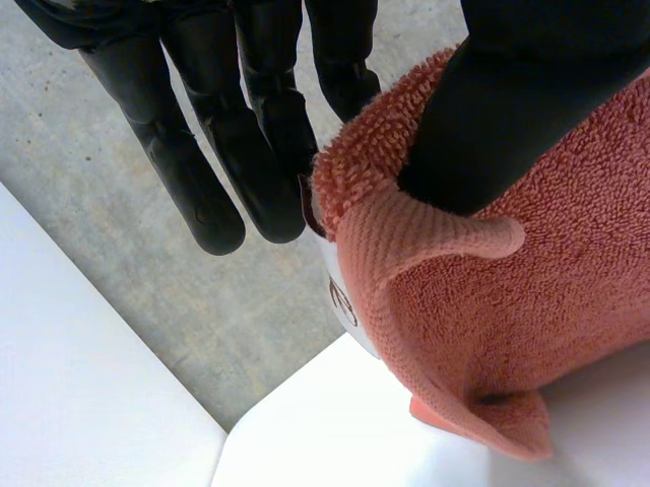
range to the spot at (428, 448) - 289 mm
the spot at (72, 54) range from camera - 594 mm
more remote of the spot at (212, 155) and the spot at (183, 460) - The spot at (212, 155)
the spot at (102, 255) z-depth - 625 mm
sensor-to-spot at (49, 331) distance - 493 mm
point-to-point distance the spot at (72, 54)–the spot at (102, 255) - 306 mm
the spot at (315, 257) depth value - 645 mm
